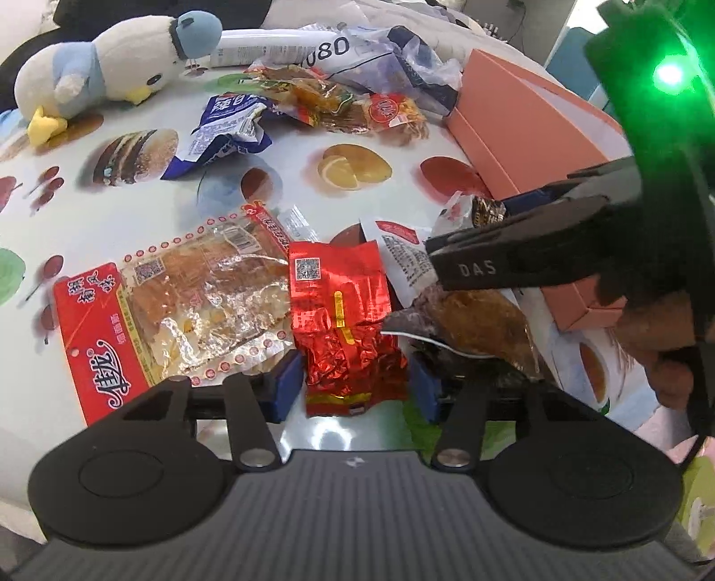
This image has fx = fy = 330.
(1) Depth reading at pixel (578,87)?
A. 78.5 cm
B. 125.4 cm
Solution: B.
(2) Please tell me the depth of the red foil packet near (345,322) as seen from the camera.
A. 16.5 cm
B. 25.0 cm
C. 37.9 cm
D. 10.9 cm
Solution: A.
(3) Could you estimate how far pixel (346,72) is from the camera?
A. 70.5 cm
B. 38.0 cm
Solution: B.
